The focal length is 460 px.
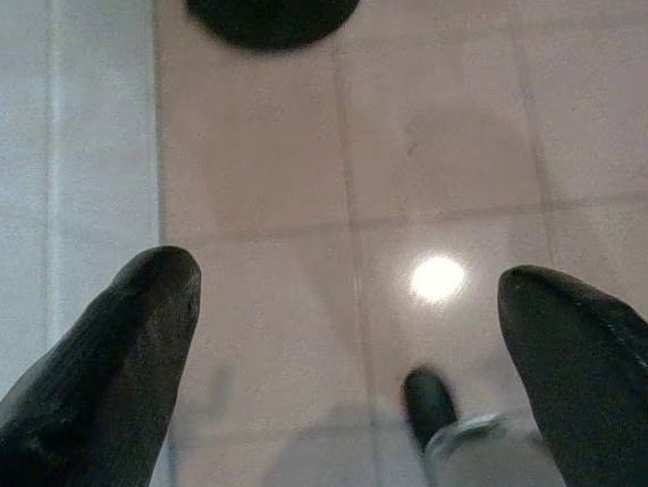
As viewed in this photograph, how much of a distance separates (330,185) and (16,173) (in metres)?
0.417

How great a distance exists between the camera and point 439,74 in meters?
0.700

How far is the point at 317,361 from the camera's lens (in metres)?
0.648

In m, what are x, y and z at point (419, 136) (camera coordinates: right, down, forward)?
(0.142, -0.158, 0.688)

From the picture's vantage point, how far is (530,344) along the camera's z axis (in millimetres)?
91

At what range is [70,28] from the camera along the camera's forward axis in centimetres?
44.1

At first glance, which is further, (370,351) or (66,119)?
(370,351)

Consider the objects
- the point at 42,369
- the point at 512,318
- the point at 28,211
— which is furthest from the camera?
the point at 28,211

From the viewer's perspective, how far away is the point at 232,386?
645 millimetres

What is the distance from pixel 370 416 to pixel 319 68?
1.712 feet

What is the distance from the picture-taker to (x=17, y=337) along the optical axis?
1.095ft

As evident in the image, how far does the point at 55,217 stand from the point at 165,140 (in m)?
0.321

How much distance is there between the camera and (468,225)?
663 millimetres

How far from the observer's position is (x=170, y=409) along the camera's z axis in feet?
0.283

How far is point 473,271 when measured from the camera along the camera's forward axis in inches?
25.46

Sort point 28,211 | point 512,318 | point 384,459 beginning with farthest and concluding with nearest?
point 384,459 → point 28,211 → point 512,318

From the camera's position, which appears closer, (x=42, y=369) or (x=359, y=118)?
(x=42, y=369)

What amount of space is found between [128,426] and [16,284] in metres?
0.338

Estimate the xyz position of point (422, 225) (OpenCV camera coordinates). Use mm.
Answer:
(142, -26, 668)

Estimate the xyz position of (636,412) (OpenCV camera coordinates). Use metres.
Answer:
(0.042, 0.023, 0.061)

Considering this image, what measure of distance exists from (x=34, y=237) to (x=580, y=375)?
0.397 meters

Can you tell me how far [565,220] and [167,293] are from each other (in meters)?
0.681
